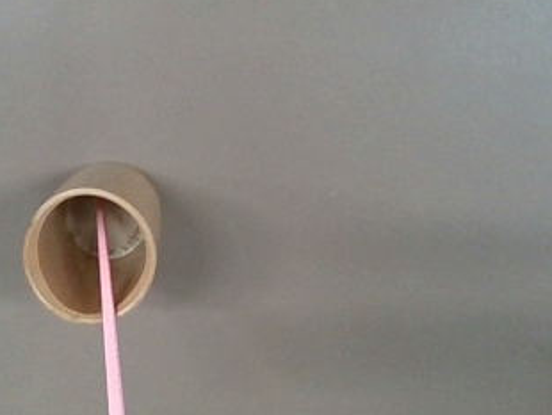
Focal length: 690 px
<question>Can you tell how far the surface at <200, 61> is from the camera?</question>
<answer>Approximately 49.8 centimeters</answer>
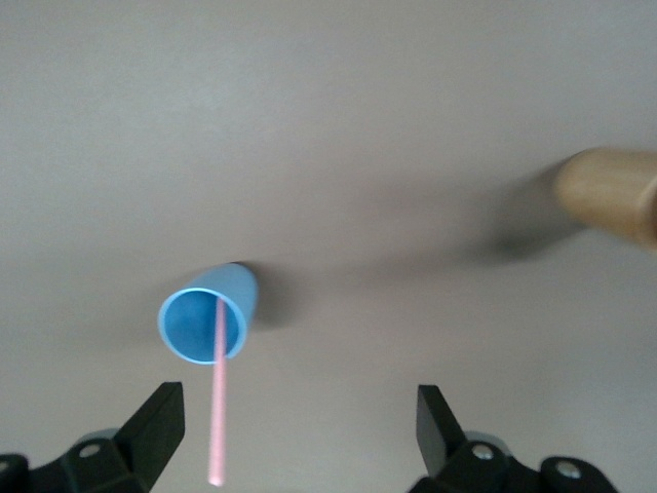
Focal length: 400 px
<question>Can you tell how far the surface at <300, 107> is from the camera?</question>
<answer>Approximately 39.8 centimeters</answer>
